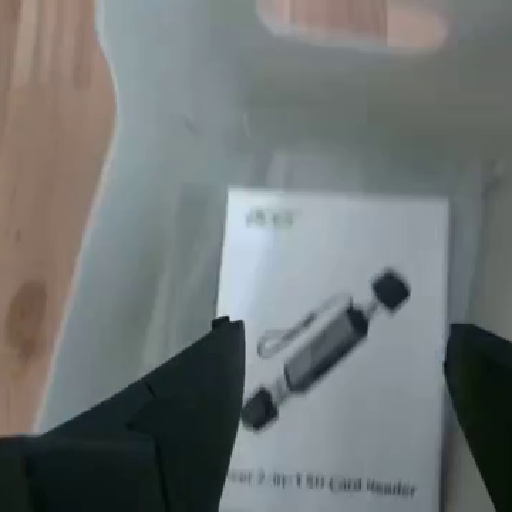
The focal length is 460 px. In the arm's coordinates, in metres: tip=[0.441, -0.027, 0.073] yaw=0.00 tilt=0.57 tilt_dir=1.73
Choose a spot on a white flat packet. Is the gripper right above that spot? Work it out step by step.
White flat packet: pixel (333, 334)
Spot straight below the gripper: (353, 343)
Error right in the image ≈ -0.007 m
Error up in the image ≈ 0.003 m
Image right, in the arm's axes = (cos(yaw), sin(yaw)) = (cos(0.00), sin(0.00)) = (1.000, 0.000)
Image up, in the arm's axes = (-sin(yaw), cos(yaw)) = (0.000, 1.000)
Move = error right * image right + error up * image up = -0.007 * (1.000, 0.000) + 0.003 * (0.000, 1.000) = (-0.007, 0.003) m
Target = tip + move = (0.441, -0.027) + (-0.007, 0.003) = (0.434, -0.024) m
Length of the move = sqrt((-0.007)^2 + 0.003^2) = 0.008 m
Lined up (within 0.02 m)? 0.008 < 0.02, so yes
